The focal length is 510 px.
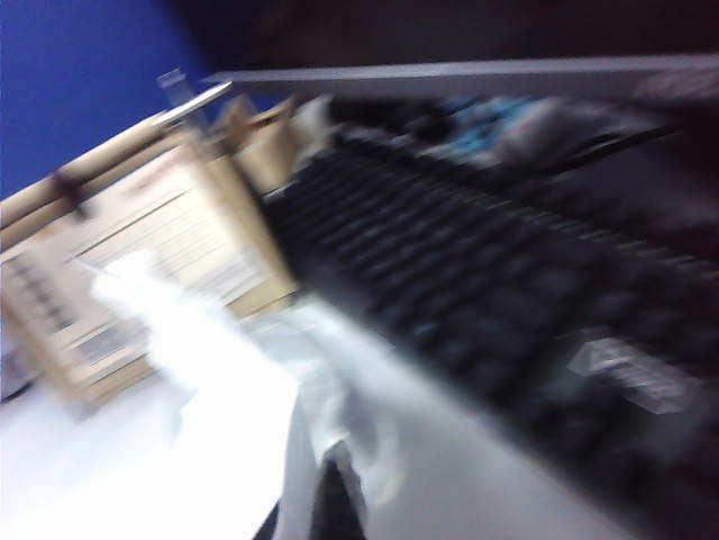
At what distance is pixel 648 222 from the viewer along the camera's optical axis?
24.8cm

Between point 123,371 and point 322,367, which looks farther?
point 123,371

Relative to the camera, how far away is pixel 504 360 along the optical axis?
241 millimetres

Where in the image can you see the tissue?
(215, 372)

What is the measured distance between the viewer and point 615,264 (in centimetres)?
24.4

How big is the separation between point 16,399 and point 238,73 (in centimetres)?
35.2

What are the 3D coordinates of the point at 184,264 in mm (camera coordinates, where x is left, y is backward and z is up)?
(129, -363, 2)

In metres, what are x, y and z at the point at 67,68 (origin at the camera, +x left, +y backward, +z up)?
(0.290, -0.499, 0.195)

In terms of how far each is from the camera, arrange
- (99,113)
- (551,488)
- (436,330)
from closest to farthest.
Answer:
(551,488) < (436,330) < (99,113)

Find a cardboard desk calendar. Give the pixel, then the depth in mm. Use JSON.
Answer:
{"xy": [189, 224], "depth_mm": 354}

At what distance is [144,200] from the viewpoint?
347mm

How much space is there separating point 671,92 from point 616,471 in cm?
13.8

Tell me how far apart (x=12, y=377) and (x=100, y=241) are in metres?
0.212

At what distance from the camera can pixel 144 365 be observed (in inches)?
15.35

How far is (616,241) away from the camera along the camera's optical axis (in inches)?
9.97

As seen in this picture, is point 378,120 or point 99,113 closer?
point 378,120

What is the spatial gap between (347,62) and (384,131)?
165mm

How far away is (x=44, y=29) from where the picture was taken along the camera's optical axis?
0.477 meters

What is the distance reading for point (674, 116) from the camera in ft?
0.891
